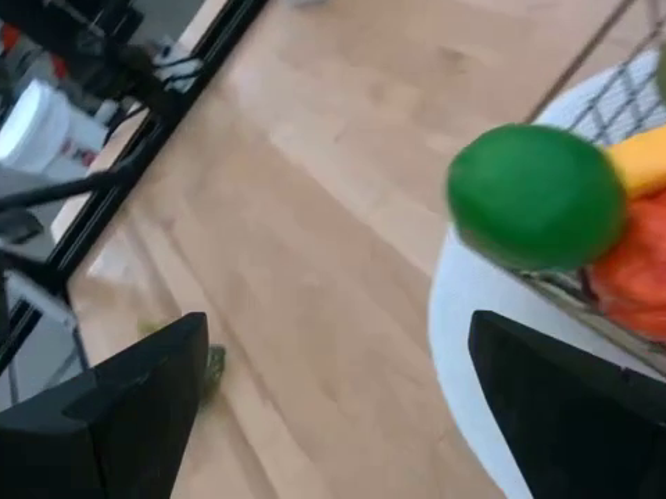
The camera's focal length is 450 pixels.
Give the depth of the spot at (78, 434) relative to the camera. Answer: 5.2 centimetres
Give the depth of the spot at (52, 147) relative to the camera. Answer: 207.4 centimetres
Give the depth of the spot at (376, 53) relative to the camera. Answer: 51.6 centimetres
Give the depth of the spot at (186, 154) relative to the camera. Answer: 66.7 centimetres
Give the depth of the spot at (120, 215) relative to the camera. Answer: 71.9 centimetres
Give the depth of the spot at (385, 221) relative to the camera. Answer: 43.6 centimetres
